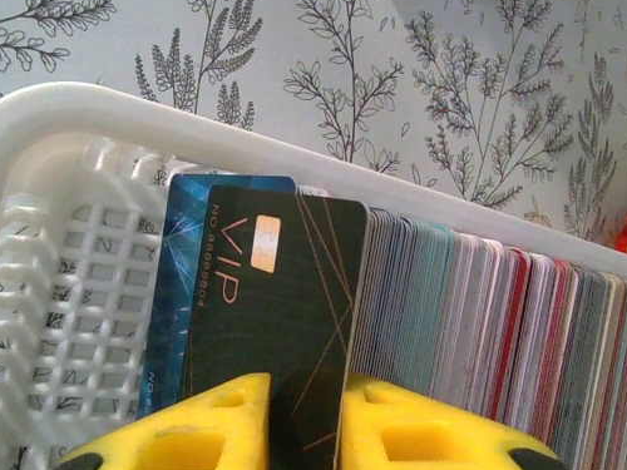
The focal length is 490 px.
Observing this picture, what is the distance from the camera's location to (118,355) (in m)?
0.134

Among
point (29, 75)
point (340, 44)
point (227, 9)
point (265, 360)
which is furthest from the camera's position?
point (340, 44)

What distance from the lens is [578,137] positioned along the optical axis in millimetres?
229

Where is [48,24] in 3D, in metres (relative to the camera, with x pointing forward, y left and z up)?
(0.119, 0.068, 0.054)

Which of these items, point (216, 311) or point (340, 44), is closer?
point (216, 311)

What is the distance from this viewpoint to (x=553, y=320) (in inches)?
5.44

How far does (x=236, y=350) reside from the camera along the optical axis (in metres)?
0.095

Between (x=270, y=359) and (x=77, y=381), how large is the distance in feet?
0.238

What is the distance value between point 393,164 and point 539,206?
0.280 ft

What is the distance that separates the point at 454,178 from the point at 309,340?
131 mm

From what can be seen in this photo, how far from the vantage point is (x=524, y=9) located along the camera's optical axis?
0.662 ft

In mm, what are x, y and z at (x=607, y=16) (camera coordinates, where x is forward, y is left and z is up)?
(229, -139, 103)

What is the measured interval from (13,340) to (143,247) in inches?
1.54

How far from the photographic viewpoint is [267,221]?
0.089 meters

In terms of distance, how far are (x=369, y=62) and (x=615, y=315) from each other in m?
0.112

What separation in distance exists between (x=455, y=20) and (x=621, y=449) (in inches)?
6.23

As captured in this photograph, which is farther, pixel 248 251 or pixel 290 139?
pixel 290 139

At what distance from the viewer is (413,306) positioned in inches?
4.47

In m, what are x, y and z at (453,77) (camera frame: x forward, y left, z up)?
(0.187, -0.054, 0.061)

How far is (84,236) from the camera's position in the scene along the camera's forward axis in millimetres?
127

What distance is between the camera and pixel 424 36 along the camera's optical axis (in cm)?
17.8

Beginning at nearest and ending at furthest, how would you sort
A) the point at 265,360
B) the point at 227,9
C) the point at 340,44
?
the point at 265,360
the point at 227,9
the point at 340,44

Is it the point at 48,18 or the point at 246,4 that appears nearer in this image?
the point at 48,18
